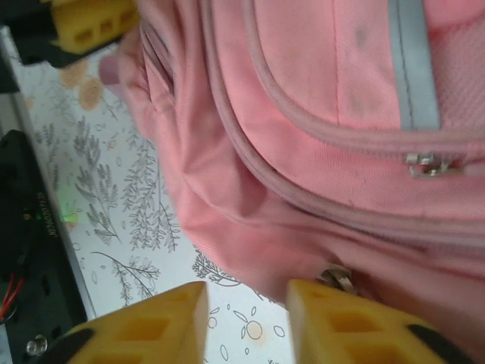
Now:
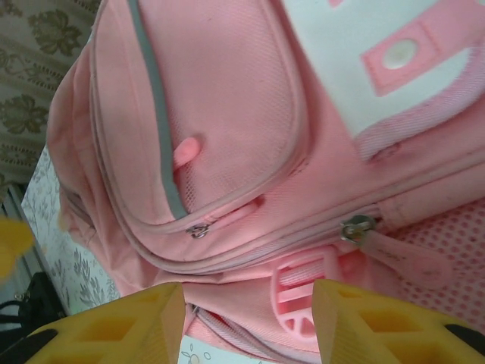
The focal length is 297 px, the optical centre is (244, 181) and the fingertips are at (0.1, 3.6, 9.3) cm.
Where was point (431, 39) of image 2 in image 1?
out of view
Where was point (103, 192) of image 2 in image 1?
[199, 40]
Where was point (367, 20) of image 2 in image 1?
out of view
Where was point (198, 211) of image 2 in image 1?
[464, 130]
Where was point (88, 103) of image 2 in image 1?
out of view
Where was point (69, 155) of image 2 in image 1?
out of view
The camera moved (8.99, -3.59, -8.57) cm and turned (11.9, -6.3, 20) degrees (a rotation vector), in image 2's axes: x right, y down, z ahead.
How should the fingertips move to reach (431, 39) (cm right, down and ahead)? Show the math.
Match in image 1: out of view, so can't triangulate
Estimated depth ≈ 10.8 cm
Right of the camera ≈ 6.9 cm
Down from the camera ≈ -5.3 cm
From the fingertips = (right, down, depth) - fingertips = (6.9, -5.3, 10.8) - (0.1, 3.6, 9.3) = (6.8, -8.9, 1.5) cm
Between the fingers? no
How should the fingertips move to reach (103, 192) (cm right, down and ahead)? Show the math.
Match in image 1: (199, 40)
Lens distortion: small
Without the rotation = (199, 40) rotated by (-11.9, 6.3, -20) degrees = (202, 126)
Shift in x = 202 - 103 = 99 px
Pixels from centre = 202 - 244 = -42 px
Depth = (focal length × move right - pixels from centre × move ahead) / shift = (297 × 8.99 - (-42) × (-8.57)) / 99 = (2670.03 - 359.94) / 99 = 2310.09 / 99 = 23.3 cm
Right of the camera = (x - centre x) × depth / focal length = (103 - 244) × 23.3 / 297 = -11.1 cm
Down from the camera = (y - centre y) × depth / focal length = (192 - 181) × 23.3 / 297 = 0.9 cm
From the fingertips = (right, down, depth) - fingertips = (-11.1, 0.9, 23.3) - (0.1, 3.6, 9.3) = (-11.2, -2.7, 14.0) cm
Between the fingers? no
